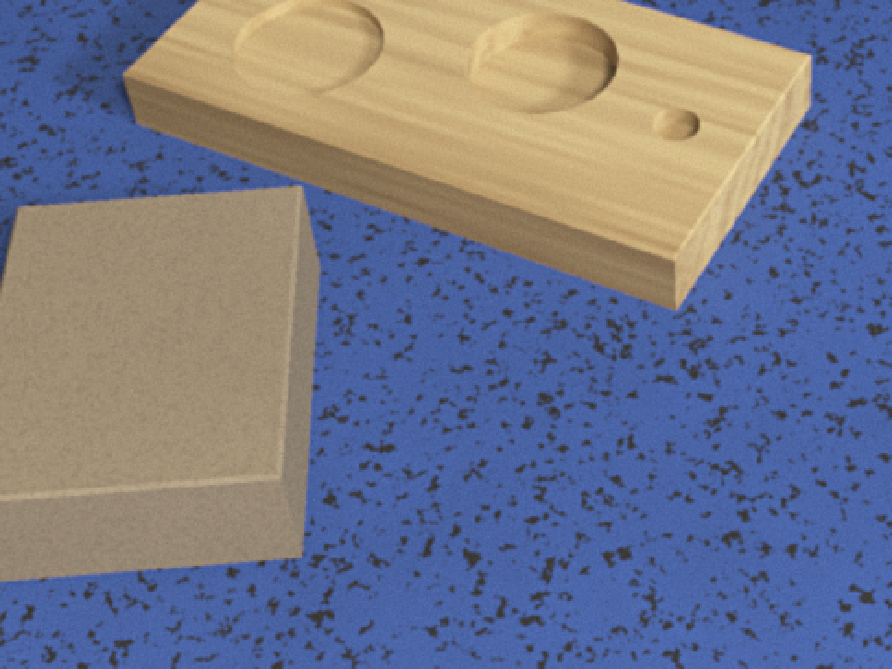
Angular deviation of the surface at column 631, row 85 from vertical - 90°
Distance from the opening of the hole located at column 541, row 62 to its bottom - 0.008 meters
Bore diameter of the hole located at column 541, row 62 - 0.035 meters
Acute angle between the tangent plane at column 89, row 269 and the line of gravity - 90°
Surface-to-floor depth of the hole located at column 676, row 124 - 0.005 meters
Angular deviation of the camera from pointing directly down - 42°
